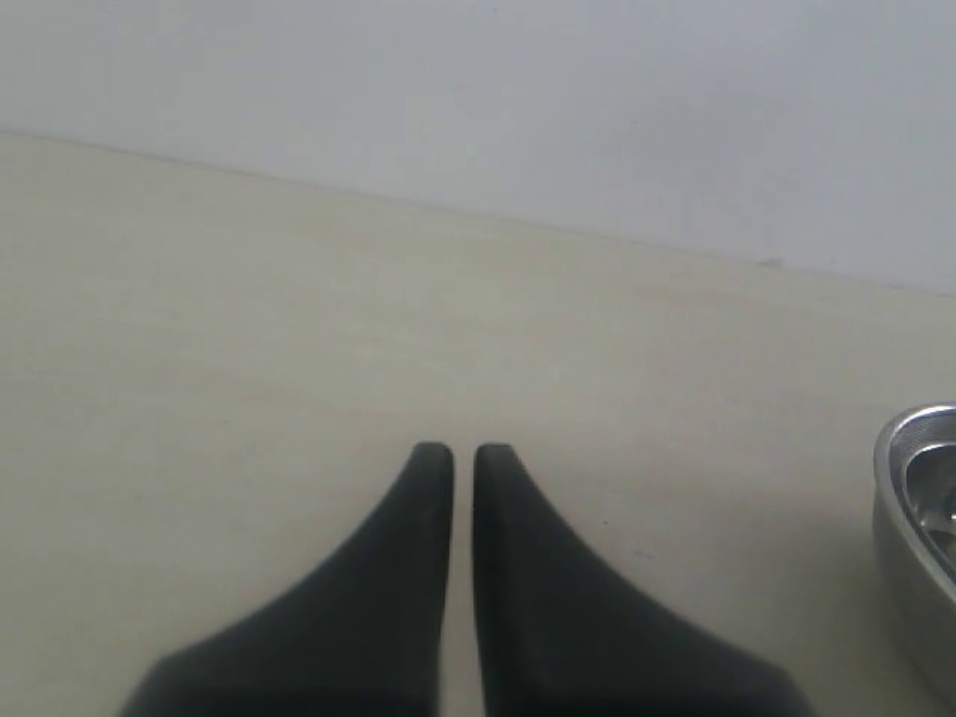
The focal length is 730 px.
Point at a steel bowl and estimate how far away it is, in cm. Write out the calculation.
Location: (914, 459)
Edges: (914, 410), (914, 660)
Apparent span = 660 - 410 = 250 px
Physical span ≈ 12.1 cm
Depth = focal length · physical span / apparent span = 730 · 12.1 / 250 = 35.3 cm
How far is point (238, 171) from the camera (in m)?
0.638
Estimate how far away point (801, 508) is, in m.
0.408
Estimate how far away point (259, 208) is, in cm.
58.9
